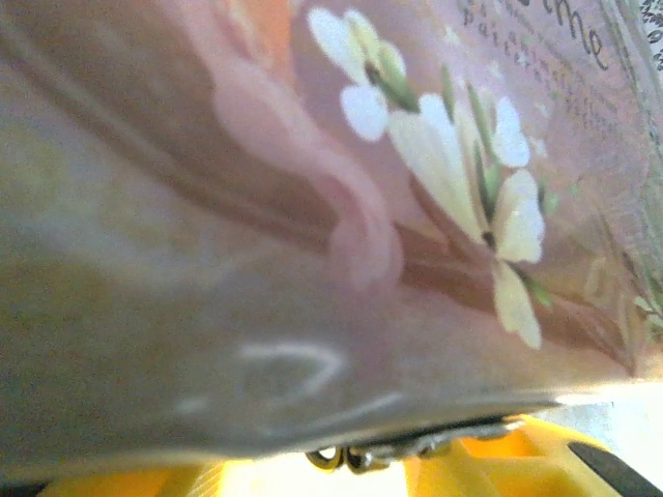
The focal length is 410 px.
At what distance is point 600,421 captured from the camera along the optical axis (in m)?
0.24

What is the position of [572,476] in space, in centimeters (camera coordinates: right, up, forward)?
(3.4, -3.1, 5.6)

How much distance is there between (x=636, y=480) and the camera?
0.06 metres

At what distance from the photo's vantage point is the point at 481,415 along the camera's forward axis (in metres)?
0.07

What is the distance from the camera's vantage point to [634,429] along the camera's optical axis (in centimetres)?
27.5

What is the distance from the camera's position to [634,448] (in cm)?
26.6

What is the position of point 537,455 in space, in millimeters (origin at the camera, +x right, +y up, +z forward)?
(32, -31, 61)

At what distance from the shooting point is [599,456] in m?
0.06

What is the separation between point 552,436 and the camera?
0.217ft

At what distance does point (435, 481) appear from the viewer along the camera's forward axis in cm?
6.4

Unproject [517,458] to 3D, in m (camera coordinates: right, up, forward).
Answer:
(0.029, -0.031, 0.060)

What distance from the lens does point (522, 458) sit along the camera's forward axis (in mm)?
60
